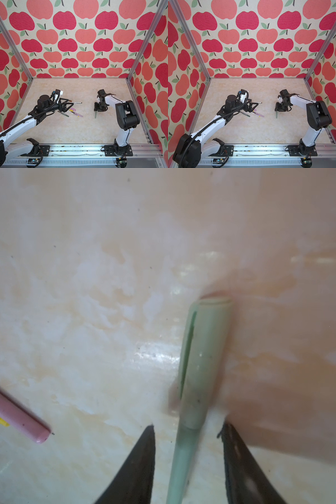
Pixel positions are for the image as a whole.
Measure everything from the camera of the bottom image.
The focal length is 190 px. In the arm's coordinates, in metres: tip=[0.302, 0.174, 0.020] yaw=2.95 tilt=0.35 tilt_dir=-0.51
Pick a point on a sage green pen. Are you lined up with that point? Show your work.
Sage green pen: pixel (203, 354)
Where the gripper would land: (187, 433)
Gap right in the picture ≈ 0.008 m
Gap up in the picture ≈ 0.044 m
Picture right, in the arm's axes = (cos(yaw), sin(yaw)) = (cos(2.95), sin(2.95)) = (-0.982, 0.190)
Picture up, in the arm's axes = (-sin(yaw), cos(yaw)) = (-0.190, -0.982)
Move = gap right × picture right + gap up × picture up = 0.008 × (-0.982, 0.190) + 0.044 × (-0.190, -0.982) = (-0.016, -0.042) m
Target = tip + move = (0.302, 0.174) + (-0.016, -0.042) = (0.286, 0.132) m
Length of the move = √((-0.016)² + (-0.042)²) = 0.045 m
Lined up (within 0.02 m)? 0.045 ≥ 0.02, so no
